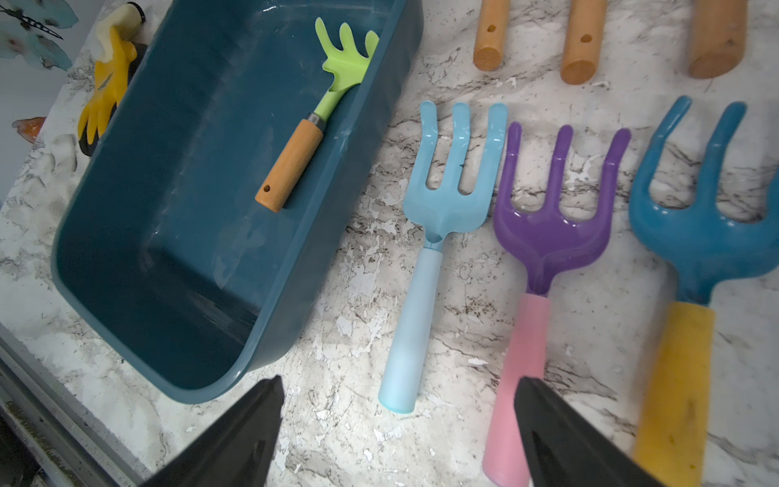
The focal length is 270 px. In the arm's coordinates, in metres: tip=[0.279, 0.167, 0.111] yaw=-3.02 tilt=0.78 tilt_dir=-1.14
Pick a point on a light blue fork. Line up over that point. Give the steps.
Light blue fork: at (444, 210)
Spot straight below the gripper: (435, 359)
Offset right in the picture ≈ 0.012 m
Offset up in the picture ≈ 0.100 m
Picture right, in the arm's axes = (cos(yaw), sin(yaw)) = (cos(-3.02), sin(-3.02)) = (-0.993, -0.121)
Picture up, in the arm's axes = (-sin(yaw), cos(yaw)) = (0.121, -0.993)
Move = offset right · picture right + offset up · picture up = 0.012 · (-0.993, -0.121) + 0.100 · (0.121, -0.993) = (0.000, -0.101) m
Target = tip + move = (0.279, 0.167) + (0.000, -0.101) = (0.279, 0.066) m
Distance to move = √(0.000² + (-0.101)²) = 0.101 m
Lined up already (within 0.02 m)? 0.101 ≥ 0.02, so no
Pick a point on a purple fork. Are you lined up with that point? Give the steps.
Purple fork: at (556, 244)
Spot straight below the gripper: (435, 359)
Offset right in the picture ≈ 0.082 m
Offset up in the picture ≈ 0.070 m
Picture right, in the arm's axes = (cos(yaw), sin(yaw)) = (cos(-3.02), sin(-3.02)) = (-0.993, -0.121)
Picture up, in the arm's axes = (-sin(yaw), cos(yaw)) = (0.121, -0.993)
Move = offset right · picture right + offset up · picture up = 0.082 · (-0.993, -0.121) + 0.070 · (0.121, -0.993) = (-0.073, -0.079) m
Target = tip + move = (0.279, 0.167) + (-0.073, -0.079) = (0.206, 0.088) m
Distance to move = √((-0.073)² + (-0.079)²) = 0.108 m
Lined up (within 0.02 m)? 0.108 ≥ 0.02, so no
